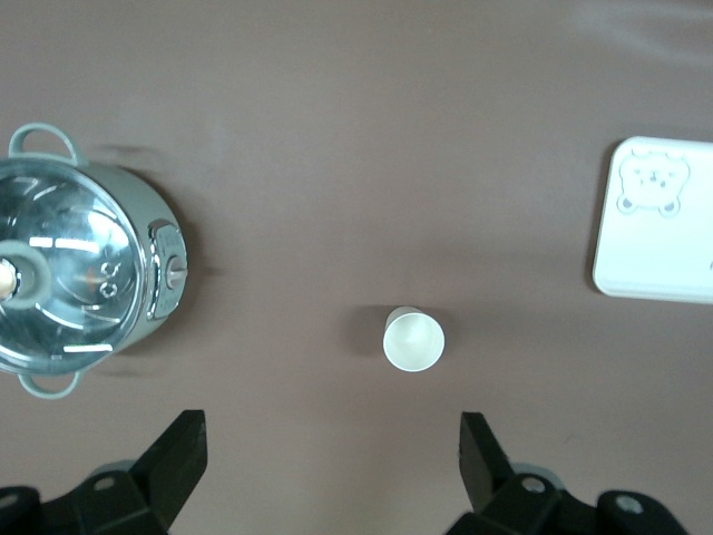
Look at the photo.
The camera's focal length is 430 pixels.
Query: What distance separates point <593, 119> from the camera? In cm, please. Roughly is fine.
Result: 59 centimeters
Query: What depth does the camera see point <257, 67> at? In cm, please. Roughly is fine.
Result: 57 centimeters
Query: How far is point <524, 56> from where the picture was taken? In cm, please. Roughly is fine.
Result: 58 centimeters
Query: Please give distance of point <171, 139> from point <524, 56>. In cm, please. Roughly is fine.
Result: 49 centimeters
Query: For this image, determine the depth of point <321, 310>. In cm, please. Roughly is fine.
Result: 62 centimeters
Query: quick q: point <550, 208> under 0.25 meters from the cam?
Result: no
